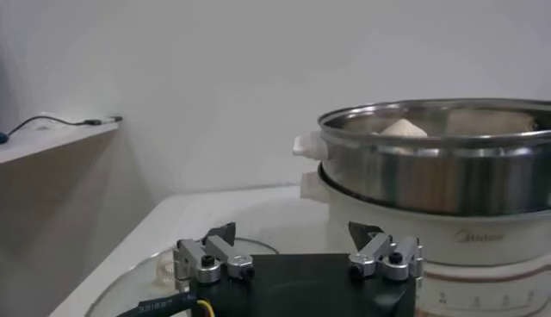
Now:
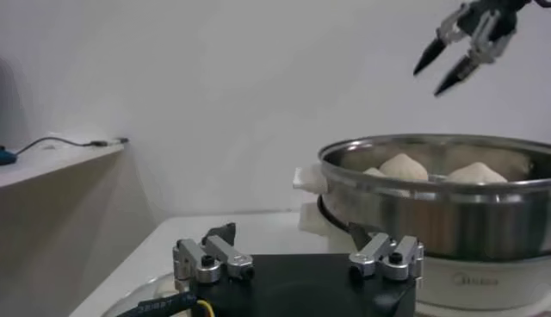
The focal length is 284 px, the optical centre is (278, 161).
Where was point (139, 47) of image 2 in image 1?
[127, 20]
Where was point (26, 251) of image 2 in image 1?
[28, 233]
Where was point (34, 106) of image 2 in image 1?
[21, 85]
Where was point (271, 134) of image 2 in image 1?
[268, 107]
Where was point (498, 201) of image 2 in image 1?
[503, 154]
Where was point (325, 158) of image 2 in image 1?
[326, 124]
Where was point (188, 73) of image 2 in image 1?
[180, 46]
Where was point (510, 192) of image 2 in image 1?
[515, 145]
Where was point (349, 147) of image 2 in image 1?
[349, 115]
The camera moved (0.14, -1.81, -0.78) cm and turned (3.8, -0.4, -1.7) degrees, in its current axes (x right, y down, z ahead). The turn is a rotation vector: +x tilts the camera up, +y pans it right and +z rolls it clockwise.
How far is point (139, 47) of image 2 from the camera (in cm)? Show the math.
Match in image 1: (127, 20)
Lens distortion: small
Corrected for the turn = (127, 20) rotated by (-3.8, 0.4, 1.7) degrees = (138, 39)
Disparity in y = 39 - 47 = -8 px, too small to triangulate
Depth ~ 67.0 cm
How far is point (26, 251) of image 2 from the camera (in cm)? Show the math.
Match in image 1: (28, 233)
Lens distortion: small
Corrected for the turn = (28, 233) rotated by (-3.8, 0.4, 1.7) degrees = (25, 245)
Disparity in y = 245 - 251 = -6 px, too small to triangulate
Depth ~ 80.2 cm
